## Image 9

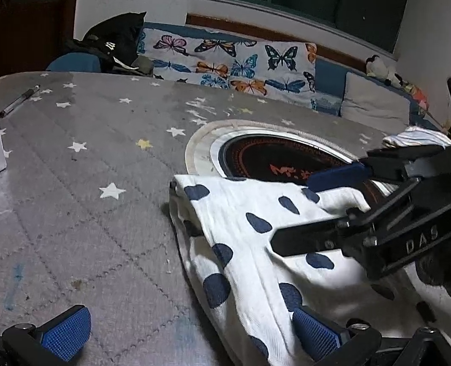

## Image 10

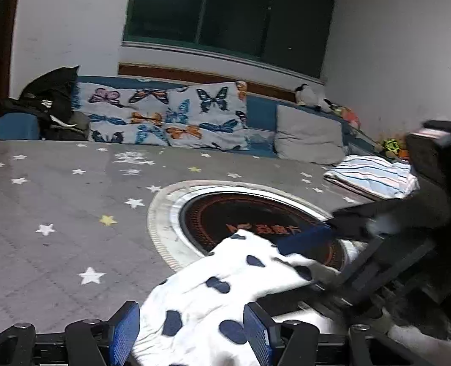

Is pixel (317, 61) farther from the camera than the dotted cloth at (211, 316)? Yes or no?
Yes
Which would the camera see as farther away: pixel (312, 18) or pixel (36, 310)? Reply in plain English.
Pixel (312, 18) is the farther one.
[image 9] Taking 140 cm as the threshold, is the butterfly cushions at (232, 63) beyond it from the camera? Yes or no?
Yes
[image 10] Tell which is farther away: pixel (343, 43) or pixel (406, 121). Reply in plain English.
My answer is pixel (343, 43).
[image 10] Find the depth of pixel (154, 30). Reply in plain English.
258.9 cm.
